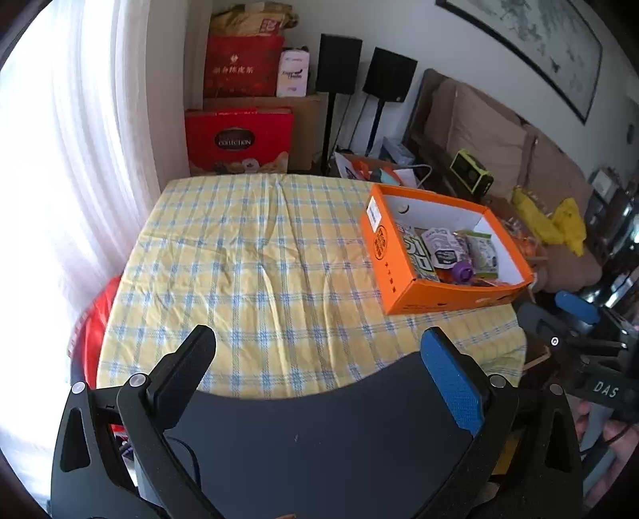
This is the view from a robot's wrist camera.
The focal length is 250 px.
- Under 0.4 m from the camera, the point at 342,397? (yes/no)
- yes
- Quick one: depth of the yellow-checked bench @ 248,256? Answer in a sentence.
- Seen from the camera, the yellow-checked bench @ 248,256 lies at a depth of 31.4 cm.
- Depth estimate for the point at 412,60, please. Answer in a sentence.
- Measured from the camera, the point at 412,60 is 69.9 cm away.
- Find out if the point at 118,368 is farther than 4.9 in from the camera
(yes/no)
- yes
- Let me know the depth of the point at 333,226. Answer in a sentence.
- From the viewpoint of this photo, the point at 333,226 is 38.2 cm away.
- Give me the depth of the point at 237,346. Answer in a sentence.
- The range from the camera to the point at 237,346 is 23.1 cm.
